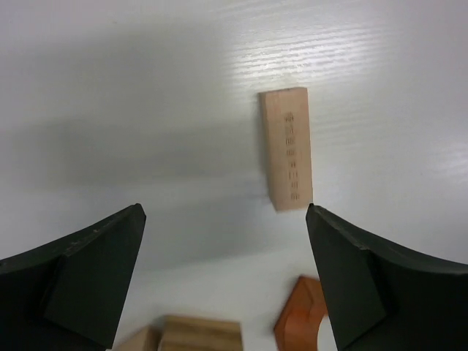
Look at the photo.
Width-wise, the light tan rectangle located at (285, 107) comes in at 1.0 inches.
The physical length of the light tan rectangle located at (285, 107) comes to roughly 2.9 inches.
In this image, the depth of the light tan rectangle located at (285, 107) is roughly 6.5 inches.
